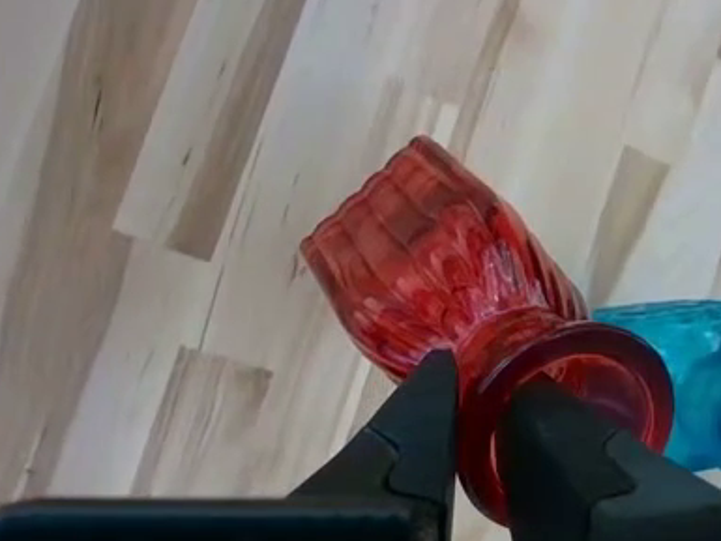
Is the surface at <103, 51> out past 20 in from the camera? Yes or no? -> No.
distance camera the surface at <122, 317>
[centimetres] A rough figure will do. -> 28 cm.
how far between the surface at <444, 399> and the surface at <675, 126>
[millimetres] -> 310 mm.
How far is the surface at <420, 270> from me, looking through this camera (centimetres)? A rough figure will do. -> 14 cm.
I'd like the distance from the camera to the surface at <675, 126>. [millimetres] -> 325 mm.
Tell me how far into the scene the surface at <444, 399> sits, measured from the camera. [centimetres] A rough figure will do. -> 8 cm.
